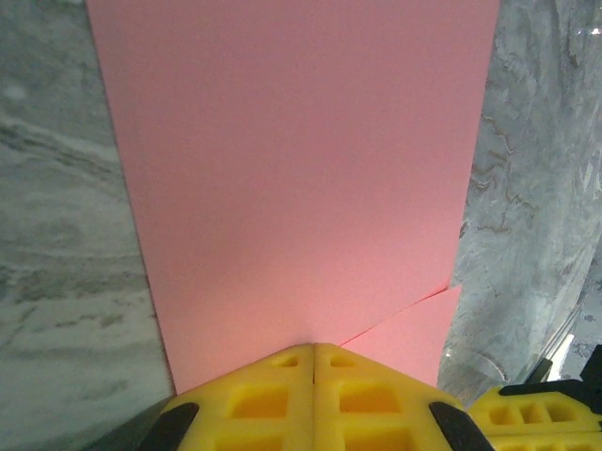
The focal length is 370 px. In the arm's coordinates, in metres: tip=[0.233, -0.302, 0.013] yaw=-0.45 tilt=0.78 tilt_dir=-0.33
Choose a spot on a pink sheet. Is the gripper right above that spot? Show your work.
Pink sheet: pixel (297, 135)
Spot straight below the gripper: (307, 362)
Offset right in the image ≈ -0.003 m
Offset up in the image ≈ 0.057 m
Image right, in the arm's axes = (cos(yaw), sin(yaw)) = (cos(-0.45), sin(-0.45)) = (0.900, -0.435)
Image up, in the arm's axes = (-sin(yaw), cos(yaw)) = (0.435, 0.900)
Move = offset right × image right + offset up × image up = -0.003 × (0.900, -0.435) + 0.057 × (0.435, 0.900) = (0.022, 0.053) m
Goal = tip + move = (0.233, -0.302) + (0.022, 0.053) = (0.255, -0.249) m
Length of the move = √(0.022² + 0.053²) = 0.057 m
Lined up (within 0.02 m)? 0.057 ≥ 0.02, so no
